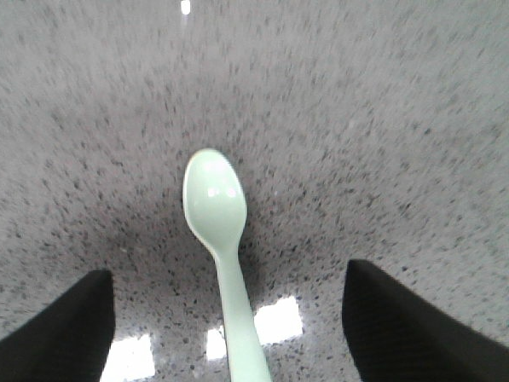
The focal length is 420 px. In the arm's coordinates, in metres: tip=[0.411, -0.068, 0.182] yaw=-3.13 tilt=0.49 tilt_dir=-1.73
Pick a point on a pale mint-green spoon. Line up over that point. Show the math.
Pale mint-green spoon: at (214, 200)
Where the gripper would land: (203, 263)
Offset right in the picture ≈ 0.005 m
Offset up in the picture ≈ 0.033 m
Picture right, in the arm's axes = (cos(yaw), sin(yaw)) = (cos(-3.13), sin(-3.13)) = (-1.000, -0.012)
Picture up, in the arm's axes = (-sin(yaw), cos(yaw)) = (0.012, -1.000)
Move = offset right × picture right + offset up × picture up = 0.005 × (-1.000, -0.012) + 0.033 × (0.012, -1.000) = (-0.005, -0.033) m
Goal = tip + move = (0.411, -0.068) + (-0.005, -0.033) = (0.406, -0.101) m
Distance to move = √((-0.005)² + (-0.033)²) = 0.033 m
Already lined up (within 0.02 m)? 0.033 ≥ 0.02, so no
